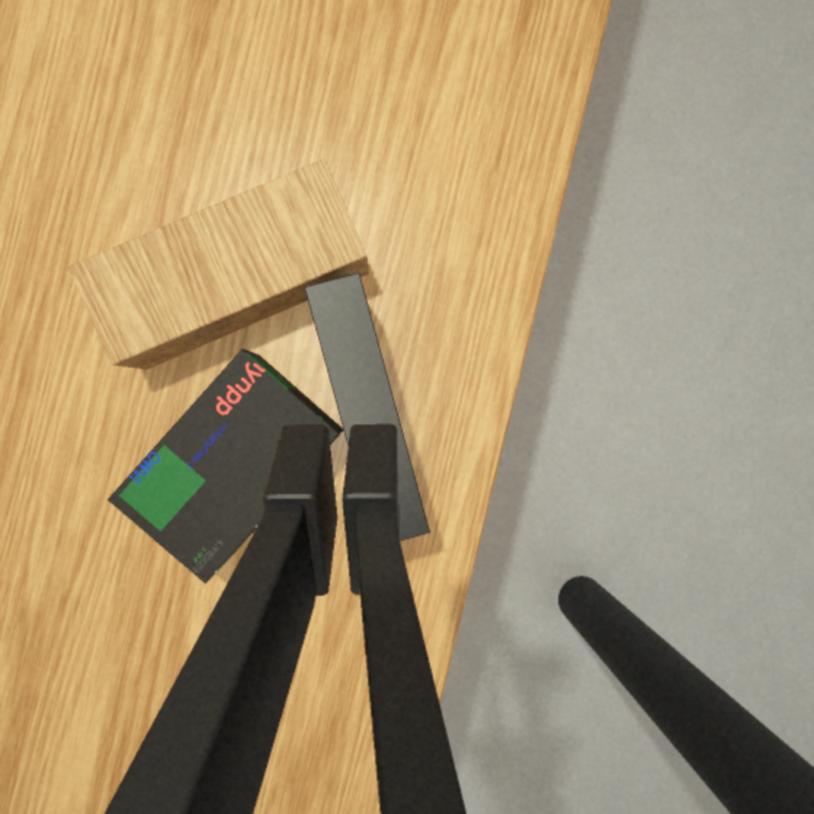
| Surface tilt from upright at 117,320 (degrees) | 90 |
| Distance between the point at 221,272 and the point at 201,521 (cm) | 16 |
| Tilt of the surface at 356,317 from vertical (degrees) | 90 |
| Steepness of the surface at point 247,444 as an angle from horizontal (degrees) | 0 |
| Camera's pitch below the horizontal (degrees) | 88 |
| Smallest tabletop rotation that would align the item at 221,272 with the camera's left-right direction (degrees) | 24 |
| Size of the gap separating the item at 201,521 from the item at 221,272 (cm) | 2 |
